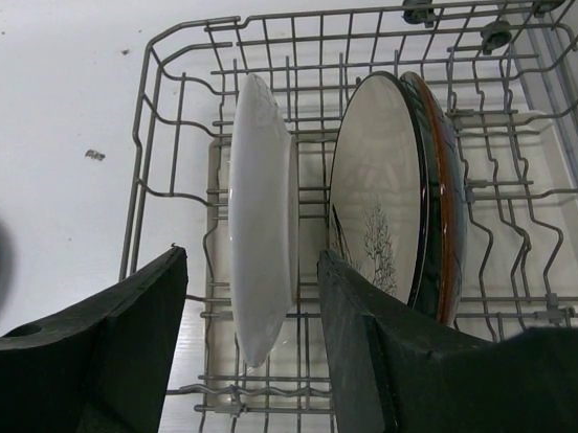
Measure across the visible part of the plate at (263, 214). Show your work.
True size ≈ 18.6 cm
Opposite edges: (263, 81), (263, 362)
Apparent size = 362 - 81 = 281 px
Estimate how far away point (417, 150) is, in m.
0.219
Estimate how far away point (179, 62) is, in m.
0.582
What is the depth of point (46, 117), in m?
0.573
